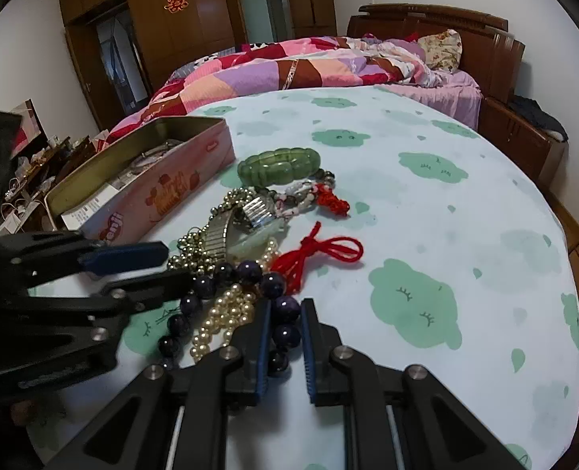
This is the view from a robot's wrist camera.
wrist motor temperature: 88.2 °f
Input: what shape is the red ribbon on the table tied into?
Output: a bow
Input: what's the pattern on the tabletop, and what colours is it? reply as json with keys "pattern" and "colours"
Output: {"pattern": "irregular blotches", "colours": ["green", "white"]}
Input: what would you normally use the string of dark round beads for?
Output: wearing as jewellery
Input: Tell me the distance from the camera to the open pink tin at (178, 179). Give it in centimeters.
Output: 19.9
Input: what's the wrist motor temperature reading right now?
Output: 88.2 °f
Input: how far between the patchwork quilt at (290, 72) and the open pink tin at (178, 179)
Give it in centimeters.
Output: 87.7
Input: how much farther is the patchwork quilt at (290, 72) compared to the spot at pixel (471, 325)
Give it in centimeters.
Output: 72.6
